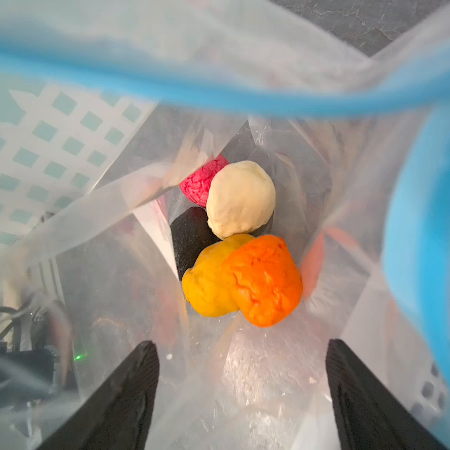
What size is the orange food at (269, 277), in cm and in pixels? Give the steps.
True size: about 4.8 cm
Opposite edges: (233, 298), (295, 264)
Apparent size = sqrt((295 - 233)^2 + (298 - 264)^2) = 71 px
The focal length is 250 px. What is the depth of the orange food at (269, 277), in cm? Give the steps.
Distance = focal length * true size / apparent size = 250 * 4.8 / 71 = 16.9 cm
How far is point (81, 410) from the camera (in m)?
0.066
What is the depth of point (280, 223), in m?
0.279
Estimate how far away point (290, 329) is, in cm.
24.2
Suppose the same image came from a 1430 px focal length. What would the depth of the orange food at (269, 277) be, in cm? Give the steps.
Distance = focal length * true size / apparent size = 1430 * 4.8 / 71 = 96.7 cm
